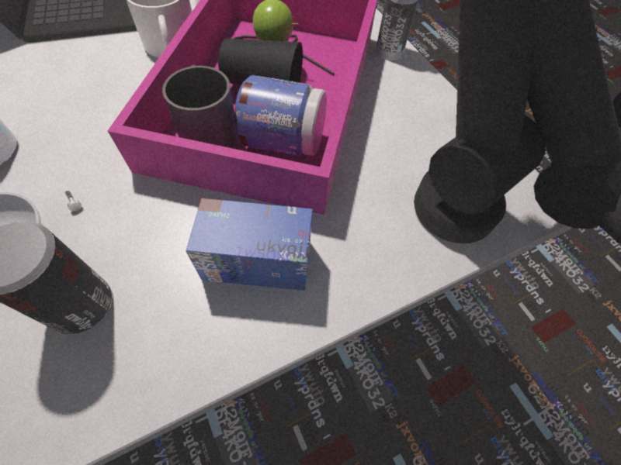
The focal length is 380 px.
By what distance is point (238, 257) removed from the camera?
0.365m

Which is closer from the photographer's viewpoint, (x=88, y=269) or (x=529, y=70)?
(x=529, y=70)

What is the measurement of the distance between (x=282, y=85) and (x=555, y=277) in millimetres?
1120

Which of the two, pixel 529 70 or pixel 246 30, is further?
pixel 246 30

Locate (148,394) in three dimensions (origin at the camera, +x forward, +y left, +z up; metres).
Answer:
(0.365, 0.156, -0.157)

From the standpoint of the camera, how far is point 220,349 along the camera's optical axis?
1.276ft

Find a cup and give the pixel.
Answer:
[260, 60]

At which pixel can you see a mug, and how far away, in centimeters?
(157, 21), 56.4 centimeters

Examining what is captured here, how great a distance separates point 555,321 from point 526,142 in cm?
95.2

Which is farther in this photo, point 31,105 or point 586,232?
point 586,232

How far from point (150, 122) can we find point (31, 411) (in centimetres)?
34.6

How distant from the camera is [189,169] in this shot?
0.460m

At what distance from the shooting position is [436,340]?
106.5 centimetres

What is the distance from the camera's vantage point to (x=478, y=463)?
0.918 metres

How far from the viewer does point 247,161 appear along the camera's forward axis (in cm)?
42.1

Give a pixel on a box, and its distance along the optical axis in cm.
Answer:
[251,243], 36.9 cm

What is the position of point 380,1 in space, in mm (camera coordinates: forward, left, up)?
(1925, -357, 1179)

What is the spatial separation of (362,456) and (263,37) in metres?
0.924

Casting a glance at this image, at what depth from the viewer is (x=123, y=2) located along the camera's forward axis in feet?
2.201

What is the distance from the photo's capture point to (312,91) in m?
0.457
